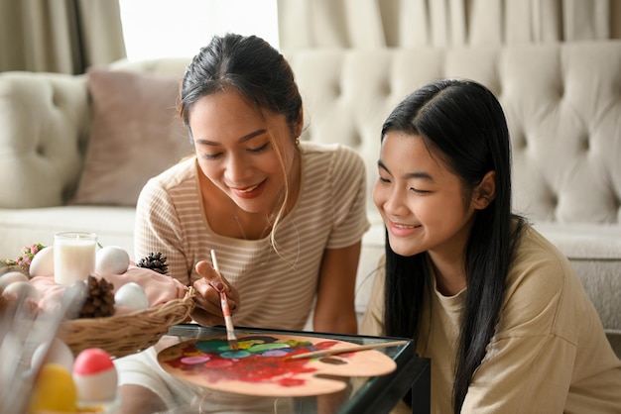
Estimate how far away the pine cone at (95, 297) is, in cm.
92.8
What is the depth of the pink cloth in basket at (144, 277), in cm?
103.7
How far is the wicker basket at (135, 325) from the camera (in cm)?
92.8
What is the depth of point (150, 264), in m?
1.18
